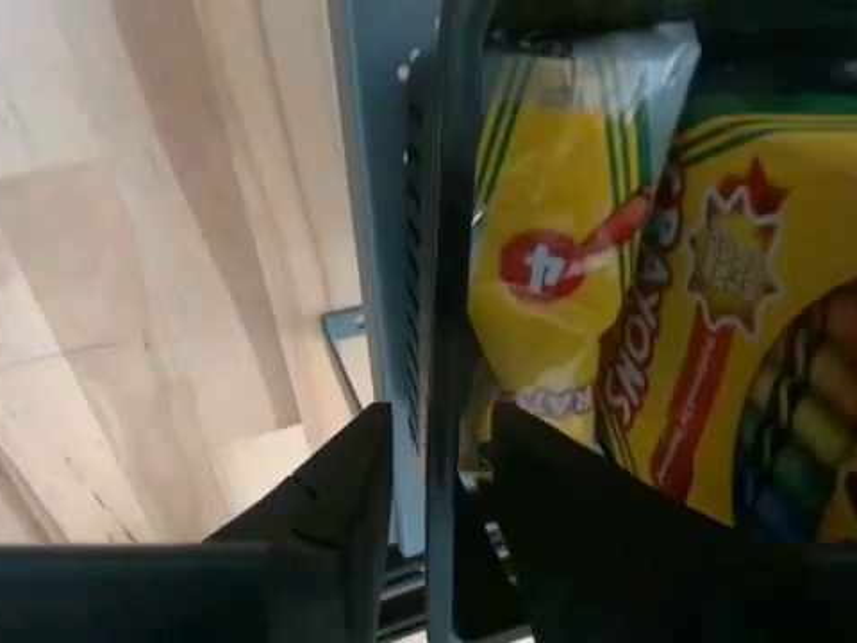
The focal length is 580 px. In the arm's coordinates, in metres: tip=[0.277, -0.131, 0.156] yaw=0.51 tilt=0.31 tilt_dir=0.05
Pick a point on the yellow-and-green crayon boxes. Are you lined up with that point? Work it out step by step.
Yellow-and-green crayon boxes: pixel (722, 302)
Spot straight below the gripper: (411, 354)
Error right in the image ≈ 0.038 m
Error up in the image ≈ 0.028 m
Image right, in the arm's axes = (cos(yaw), sin(yaw)) = (cos(0.51), sin(0.51)) = (0.873, 0.488)
Image up, in the arm's axes = (-sin(yaw), cos(yaw)) = (-0.488, 0.873)
Move = error right × image right + error up × image up = 0.038 × (0.873, 0.488) + 0.028 × (-0.488, 0.873) = (0.020, 0.043) m
Target = tip + move = (0.277, -0.131) + (0.020, 0.043) = (0.297, -0.088) m
Length of the move = √(0.020² + 0.043²) = 0.047 m
Lined up (within 0.02 m)? 0.047 ≥ 0.02, so no
